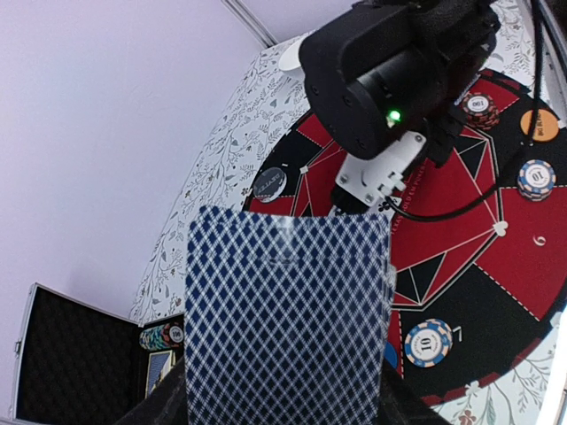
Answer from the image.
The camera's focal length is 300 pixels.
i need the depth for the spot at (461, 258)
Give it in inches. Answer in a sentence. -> It's 10.1 inches away.
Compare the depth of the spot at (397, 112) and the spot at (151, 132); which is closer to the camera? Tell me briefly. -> the spot at (397, 112)
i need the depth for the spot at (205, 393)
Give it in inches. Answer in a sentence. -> The camera is 2.6 inches from the spot at (205, 393).
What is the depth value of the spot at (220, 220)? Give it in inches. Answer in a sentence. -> It's 2.9 inches away.
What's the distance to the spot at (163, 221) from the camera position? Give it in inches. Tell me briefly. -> Maybe 25.7 inches.
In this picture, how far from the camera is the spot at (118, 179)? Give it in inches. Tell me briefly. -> 22.4 inches or so.
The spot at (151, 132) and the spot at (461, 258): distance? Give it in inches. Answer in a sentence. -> My estimate is 24.8 inches.
